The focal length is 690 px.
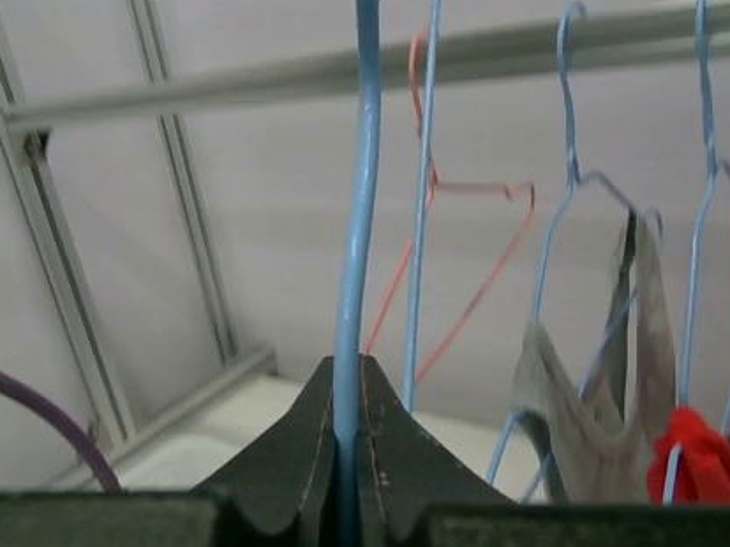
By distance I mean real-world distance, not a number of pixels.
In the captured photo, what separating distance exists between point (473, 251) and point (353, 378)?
747mm

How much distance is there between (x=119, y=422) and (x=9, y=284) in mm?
232

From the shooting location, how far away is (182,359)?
1.136 m

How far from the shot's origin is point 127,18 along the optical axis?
0.973 m

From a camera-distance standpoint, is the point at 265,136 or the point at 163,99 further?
the point at 265,136

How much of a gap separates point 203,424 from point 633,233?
72.6 centimetres

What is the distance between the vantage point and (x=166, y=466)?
93.3 centimetres

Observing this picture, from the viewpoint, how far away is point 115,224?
101.5cm

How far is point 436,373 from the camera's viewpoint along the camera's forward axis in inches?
38.01

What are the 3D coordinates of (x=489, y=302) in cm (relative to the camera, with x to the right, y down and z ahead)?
(15.7, 3.7, 87.3)

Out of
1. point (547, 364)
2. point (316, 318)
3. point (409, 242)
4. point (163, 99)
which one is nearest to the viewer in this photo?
point (547, 364)

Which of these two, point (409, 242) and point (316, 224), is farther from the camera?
point (316, 224)

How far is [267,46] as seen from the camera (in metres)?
0.911

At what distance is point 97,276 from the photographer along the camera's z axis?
3.258ft

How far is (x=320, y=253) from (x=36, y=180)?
1.281 ft

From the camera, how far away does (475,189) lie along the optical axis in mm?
819

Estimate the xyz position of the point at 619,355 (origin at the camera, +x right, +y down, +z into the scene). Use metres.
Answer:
(0.183, 0.059, 0.493)

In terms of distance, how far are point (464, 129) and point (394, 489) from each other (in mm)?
742

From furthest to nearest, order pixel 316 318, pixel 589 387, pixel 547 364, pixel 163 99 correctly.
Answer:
1. pixel 316 318
2. pixel 163 99
3. pixel 589 387
4. pixel 547 364

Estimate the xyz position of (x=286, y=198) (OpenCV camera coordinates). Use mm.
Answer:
(-115, -109, 1007)

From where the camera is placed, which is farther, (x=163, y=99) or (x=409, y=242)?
(x=409, y=242)

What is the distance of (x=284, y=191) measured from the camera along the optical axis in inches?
39.58

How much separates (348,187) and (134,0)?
0.409m
